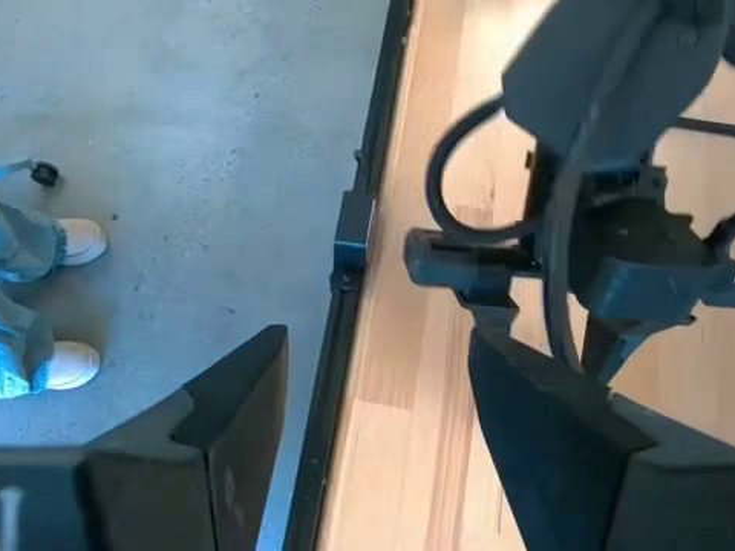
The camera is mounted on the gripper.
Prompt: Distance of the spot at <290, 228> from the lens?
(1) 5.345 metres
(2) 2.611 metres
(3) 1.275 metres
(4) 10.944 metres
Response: (3) 1.275 metres

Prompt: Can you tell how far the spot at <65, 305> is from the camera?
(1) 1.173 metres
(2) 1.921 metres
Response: (1) 1.173 metres

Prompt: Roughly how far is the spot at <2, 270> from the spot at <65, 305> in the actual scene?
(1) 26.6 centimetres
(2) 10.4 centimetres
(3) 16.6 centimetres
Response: (3) 16.6 centimetres

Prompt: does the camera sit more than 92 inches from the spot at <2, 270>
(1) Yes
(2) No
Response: (2) No

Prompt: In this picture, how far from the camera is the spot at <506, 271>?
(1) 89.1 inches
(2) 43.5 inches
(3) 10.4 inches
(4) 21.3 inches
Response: (3) 10.4 inches

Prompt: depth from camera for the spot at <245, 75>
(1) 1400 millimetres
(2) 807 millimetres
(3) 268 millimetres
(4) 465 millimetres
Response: (1) 1400 millimetres

